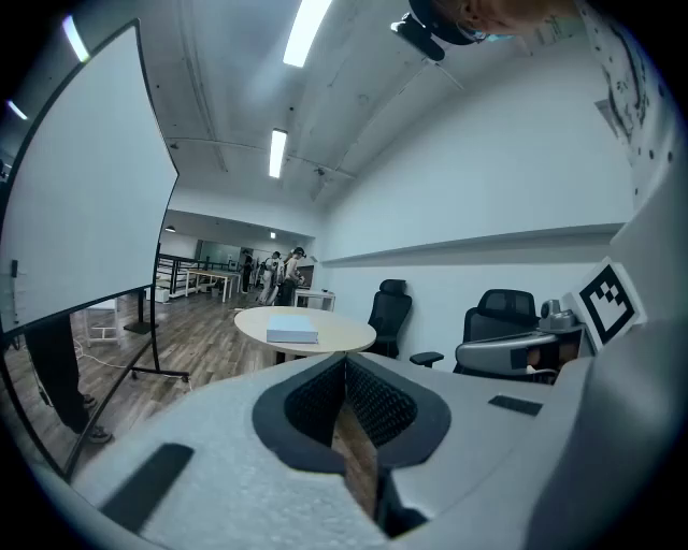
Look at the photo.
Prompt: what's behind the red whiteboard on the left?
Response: The board on the left is white, not red, and someone's dark-clothed legs show below it.

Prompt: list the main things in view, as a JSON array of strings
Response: ["whiteboard", "round table", "office chairs", "ceiling lights", "people", "black and white square marker", "gripper jaws", "wood-look floor"]

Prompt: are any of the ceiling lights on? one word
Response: Yes

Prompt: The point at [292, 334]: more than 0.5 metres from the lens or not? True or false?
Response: True.

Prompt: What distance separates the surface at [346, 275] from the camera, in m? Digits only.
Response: 2.96

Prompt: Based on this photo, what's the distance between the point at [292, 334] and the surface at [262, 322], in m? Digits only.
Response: 0.34

